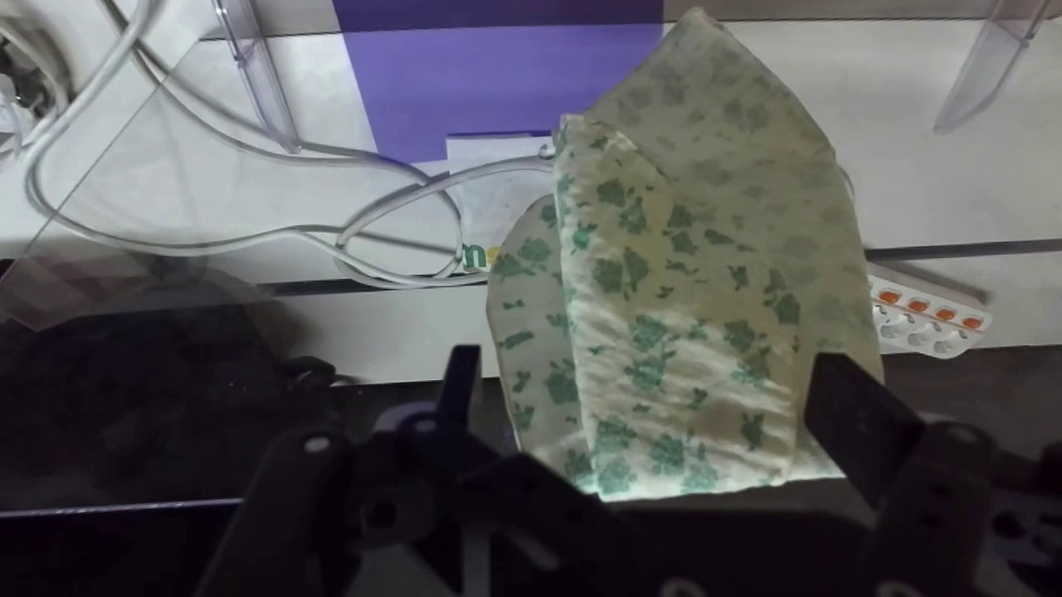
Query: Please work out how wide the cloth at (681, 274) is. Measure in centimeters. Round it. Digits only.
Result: 17
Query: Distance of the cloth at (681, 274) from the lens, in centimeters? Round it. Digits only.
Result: 24
